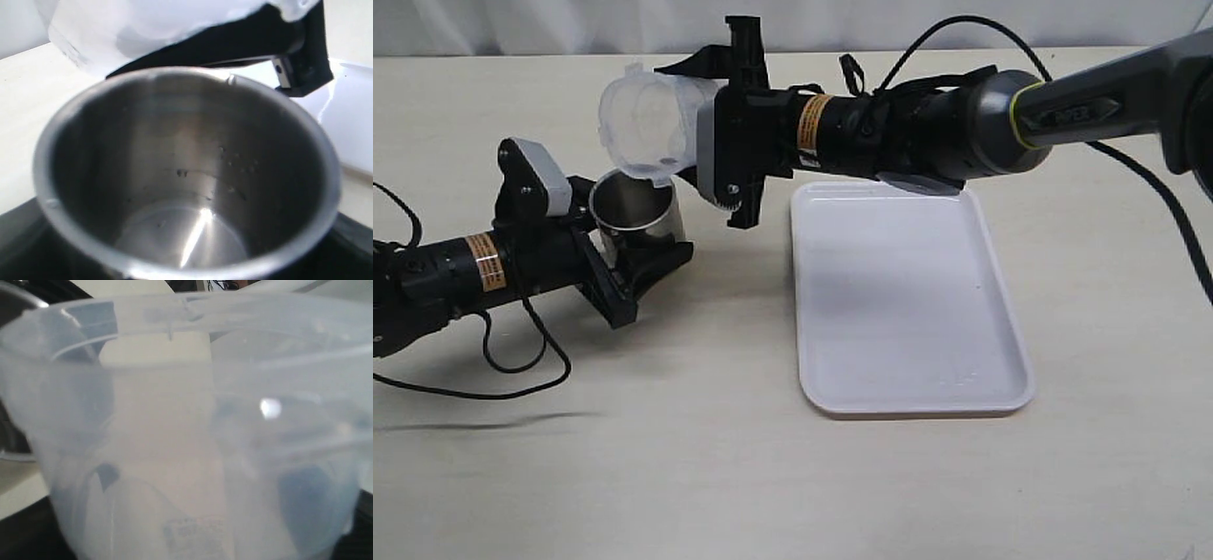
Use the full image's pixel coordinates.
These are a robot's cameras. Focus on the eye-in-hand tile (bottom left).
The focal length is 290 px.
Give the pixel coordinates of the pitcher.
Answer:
(186, 426)

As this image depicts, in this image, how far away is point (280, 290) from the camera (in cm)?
56.9
